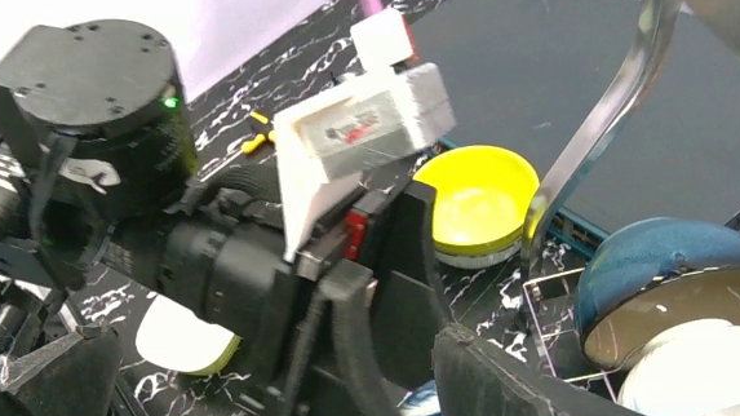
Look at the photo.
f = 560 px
- How much approach distance remains between the fingertips and the bowl near (676,271)?
[A] 0.11 m [B] 0.07 m
- [A]
- How far to the side of the end effector does the bowl near (676,271) lie?
[A] 0.22 m to the right [B] 0.22 m to the left
- [A]
